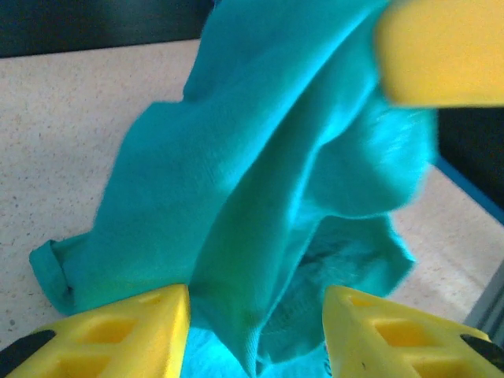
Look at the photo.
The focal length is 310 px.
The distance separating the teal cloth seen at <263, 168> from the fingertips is 4.5 centimeters.
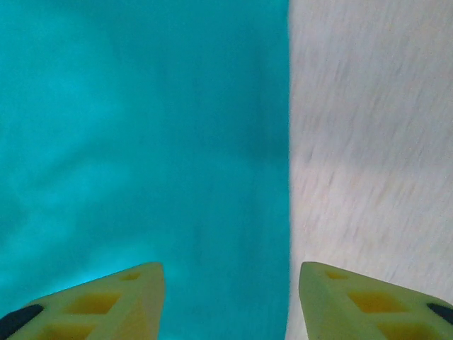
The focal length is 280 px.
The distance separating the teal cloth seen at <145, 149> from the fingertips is 14.7 centimeters.
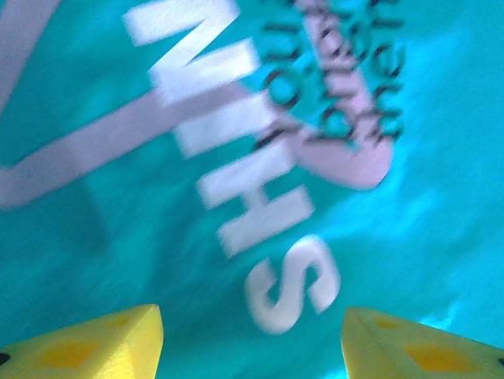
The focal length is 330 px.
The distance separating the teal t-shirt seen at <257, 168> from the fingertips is 4.7 centimeters.
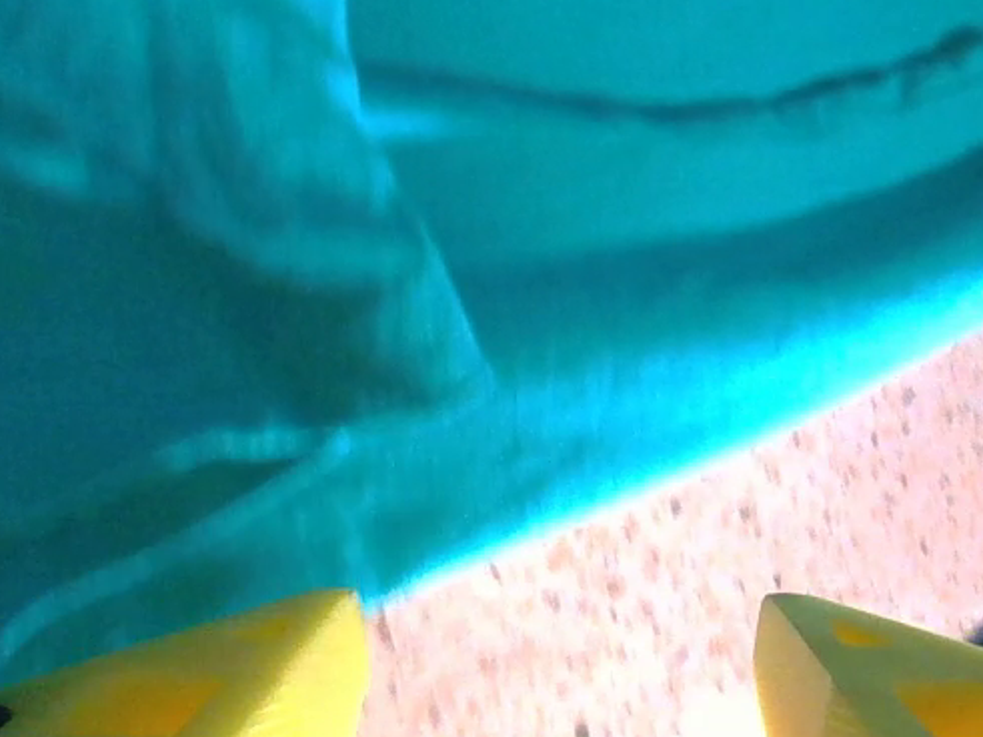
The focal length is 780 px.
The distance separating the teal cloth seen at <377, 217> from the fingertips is 5.7 centimeters.
